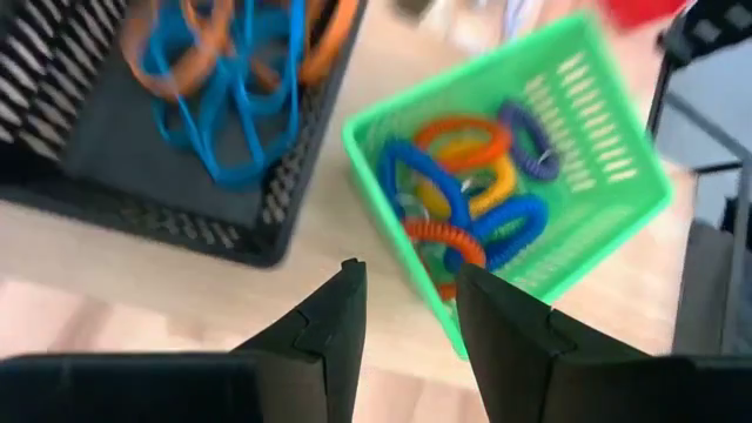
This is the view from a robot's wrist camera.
**Need to align with the black tray at pixel [92, 169]: what's my horizontal and vertical correction? (Unit: mm)**
152 mm left, 13 mm up

**How far ahead of the fingertips, along the approach axis, is the black tray at pixel [92, 169]? (Unit: mm)**
85 mm

